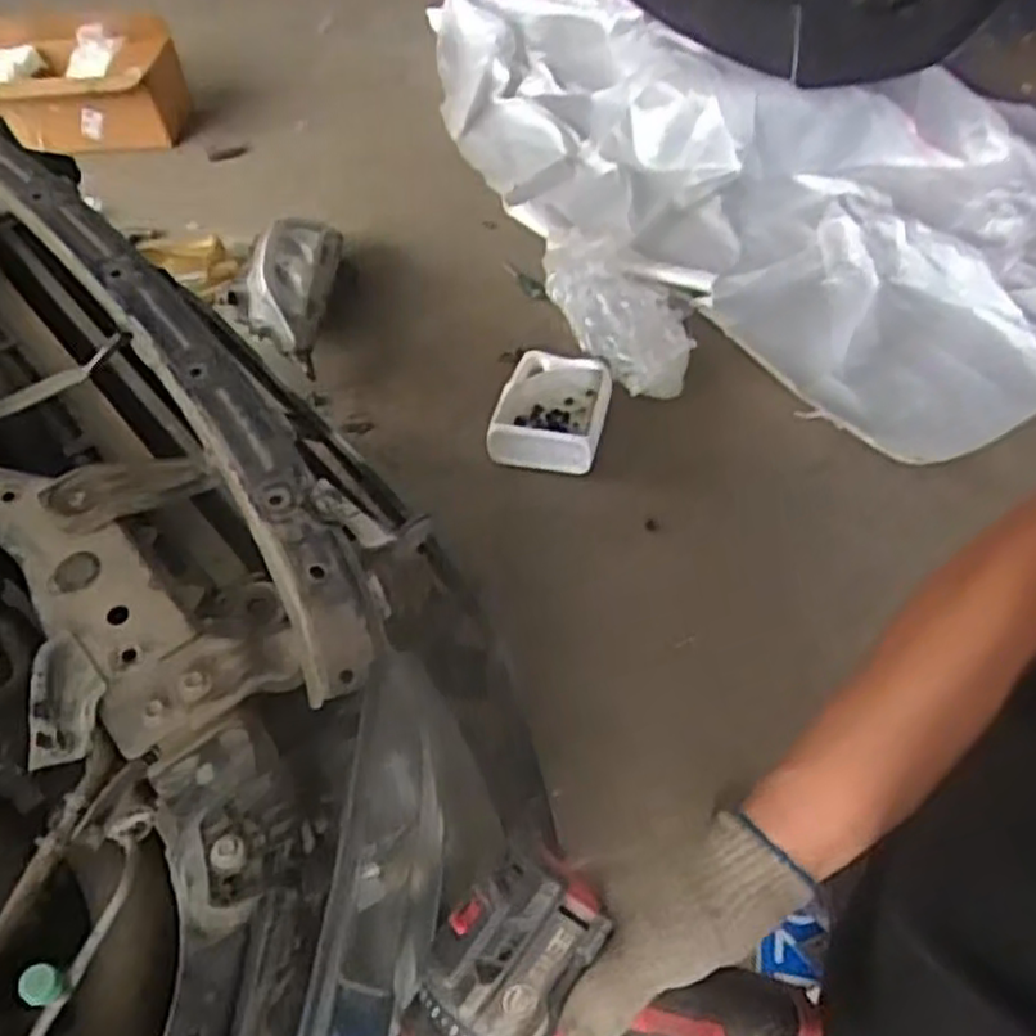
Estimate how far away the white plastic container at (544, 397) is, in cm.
190.5
